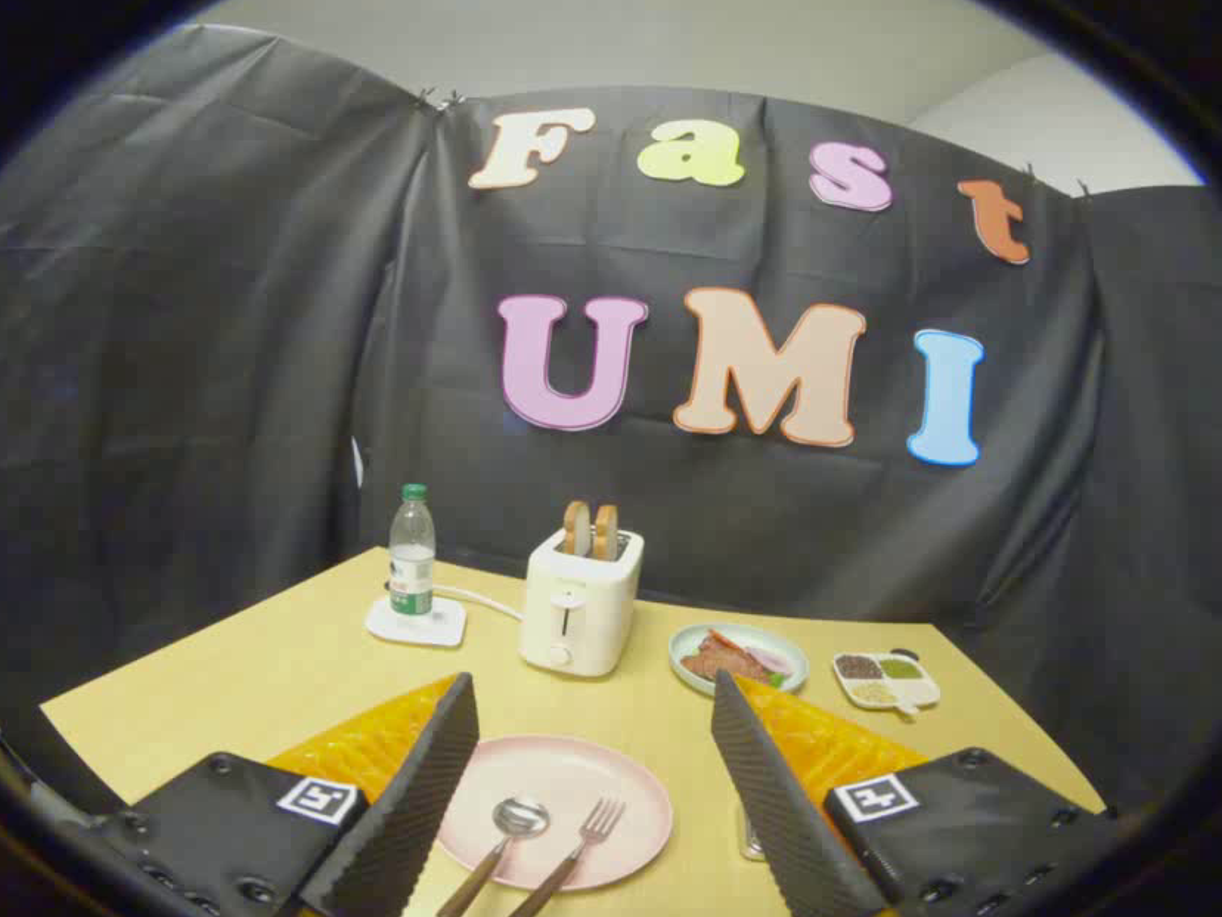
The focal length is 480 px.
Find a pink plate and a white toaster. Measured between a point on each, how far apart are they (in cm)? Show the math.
Pink plate: pixel (561, 771), depth ~ 37.9 cm
White toaster: pixel (580, 591), depth ~ 53.6 cm
Offset across the image ~ 17.0 cm
Depth offset = 53.6 - 37.9 = 15.7 cm
Distance = sqrt(offset across the image**2 + depth offset**2) = sqrt(17.0**2 + 15.7**2) = 23.1 cm
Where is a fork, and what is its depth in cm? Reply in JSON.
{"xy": [607, 812], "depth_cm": 33.0}
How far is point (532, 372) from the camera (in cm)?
95.3
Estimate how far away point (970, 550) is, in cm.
81.1
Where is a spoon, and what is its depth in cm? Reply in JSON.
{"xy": [521, 820], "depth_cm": 30.5}
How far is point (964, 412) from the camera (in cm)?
80.4
